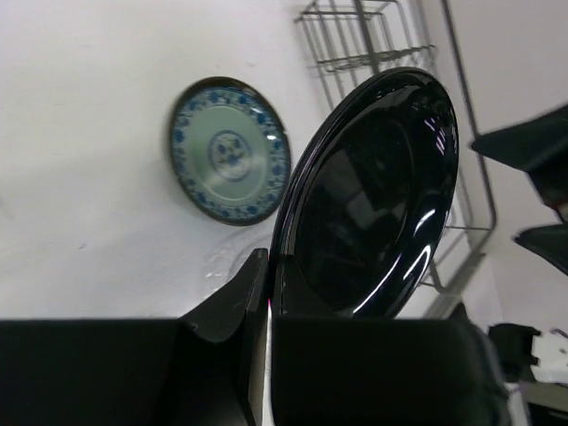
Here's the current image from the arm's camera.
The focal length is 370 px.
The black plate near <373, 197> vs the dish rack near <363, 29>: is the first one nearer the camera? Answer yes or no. Yes
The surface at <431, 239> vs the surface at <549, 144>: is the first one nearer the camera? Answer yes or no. Yes
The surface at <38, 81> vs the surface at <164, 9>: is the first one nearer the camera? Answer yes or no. Yes
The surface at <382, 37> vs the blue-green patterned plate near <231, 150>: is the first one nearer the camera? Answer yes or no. No
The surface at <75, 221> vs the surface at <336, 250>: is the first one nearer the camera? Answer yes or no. No
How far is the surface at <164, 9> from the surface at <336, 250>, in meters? 0.301
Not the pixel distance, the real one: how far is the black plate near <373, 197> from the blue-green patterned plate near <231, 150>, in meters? 0.216
